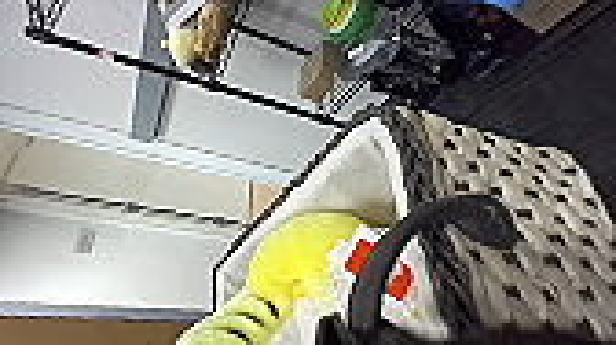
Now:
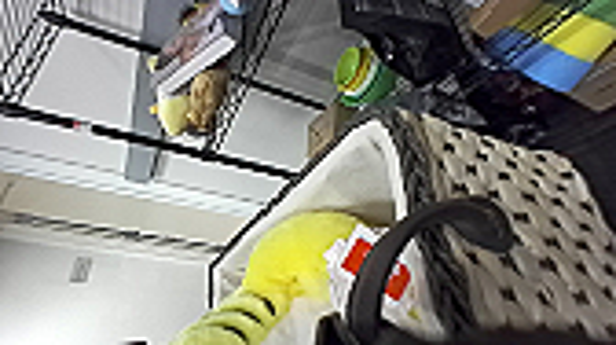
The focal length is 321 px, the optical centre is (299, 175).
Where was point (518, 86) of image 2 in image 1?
[476, 13]
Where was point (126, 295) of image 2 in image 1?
[129, 265]
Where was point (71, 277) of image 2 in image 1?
[75, 247]
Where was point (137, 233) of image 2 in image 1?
[138, 207]
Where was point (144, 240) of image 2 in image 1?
[145, 213]
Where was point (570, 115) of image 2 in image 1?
[520, 40]
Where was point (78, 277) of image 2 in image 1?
[82, 247]
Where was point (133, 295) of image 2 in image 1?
[136, 265]
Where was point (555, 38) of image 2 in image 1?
out of view
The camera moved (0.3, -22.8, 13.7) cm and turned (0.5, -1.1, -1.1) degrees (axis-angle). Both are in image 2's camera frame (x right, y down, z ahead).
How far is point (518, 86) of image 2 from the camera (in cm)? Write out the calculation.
Match in image 1: (476, 13)
Lens distortion: small
Corrected for the turn = (476, 13) rotated by (-0.5, 1.1, 1.1) degrees = (486, 18)
Disparity in y = 18 - 86 = -68 px
Pixels from centre = 18 - 175 = -157 px
Depth = (focal length * move down - pixels from centre * move ahead) / disparity = (321 * (-22.8) - (-157) * 13.7) / (-68) = (-7318.8 - (-2150.9)) / (-68) = -5167.9 / (-68) = 76.0 cm
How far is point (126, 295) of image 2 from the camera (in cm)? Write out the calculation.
Match in image 1: (129, 265)
Lens distortion: small
Corrected for the turn = (129, 265) rotated by (-0.5, 1.1, 1.1) degrees = (135, 264)
Disparity in y = 264 - 295 = -31 px
Pixels from centre = 264 - 175 = 89 px
Depth = (focal length * move down - pixels from centre * move ahead) / disparity = (321 * (-22.8) - 89 * 13.7) / (-31) = (-7318.8 - 1219.3) / (-31) = -8538.1 / (-31) = 275.4 cm
